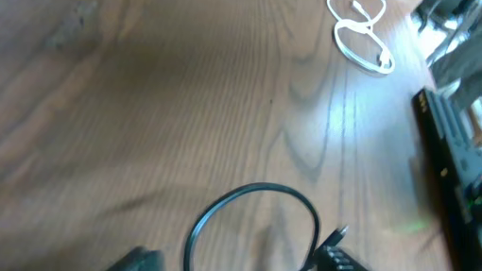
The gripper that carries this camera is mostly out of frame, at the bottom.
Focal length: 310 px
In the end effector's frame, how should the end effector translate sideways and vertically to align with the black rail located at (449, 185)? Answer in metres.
0.241 m to the right, 0.111 m down.
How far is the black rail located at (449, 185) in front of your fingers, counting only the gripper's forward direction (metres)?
0.228 m.
